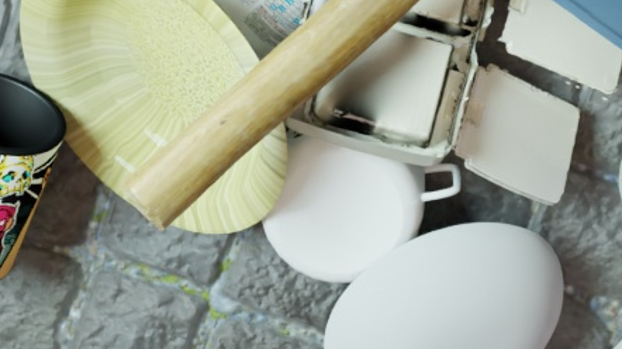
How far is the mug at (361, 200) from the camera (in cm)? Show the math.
Edge pixels: (288, 155), (461, 189)
True size ≈ 10.2 cm
Size in pixels = √((461 - 288)² + (189 - 155)²) = 176 px
Focal length ≈ 1290 px
Distance = focal length × true size / size in pixels = 1290 × 10.2 / 176 = 74.8 cm
